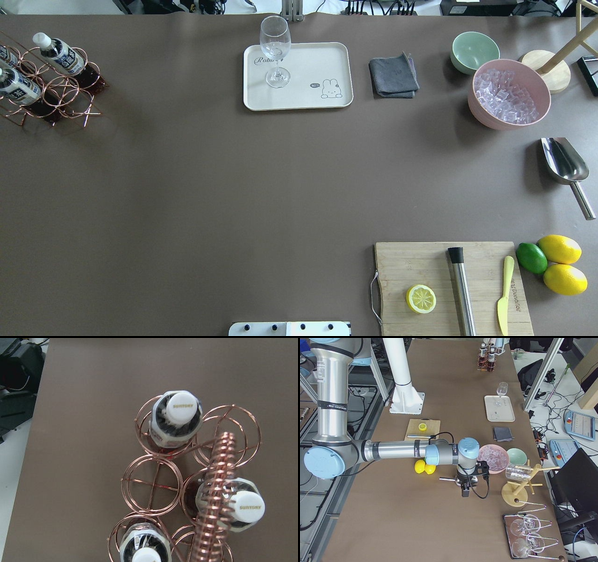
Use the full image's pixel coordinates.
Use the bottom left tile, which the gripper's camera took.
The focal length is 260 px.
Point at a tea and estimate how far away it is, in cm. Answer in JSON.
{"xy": [163, 426], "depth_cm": 30.2}
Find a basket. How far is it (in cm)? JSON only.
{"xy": [154, 489], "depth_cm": 48.2}
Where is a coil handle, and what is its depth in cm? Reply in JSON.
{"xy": [215, 497], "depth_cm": 22.7}
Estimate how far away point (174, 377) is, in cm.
48.9
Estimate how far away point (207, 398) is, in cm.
47.7
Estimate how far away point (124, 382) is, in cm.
50.3
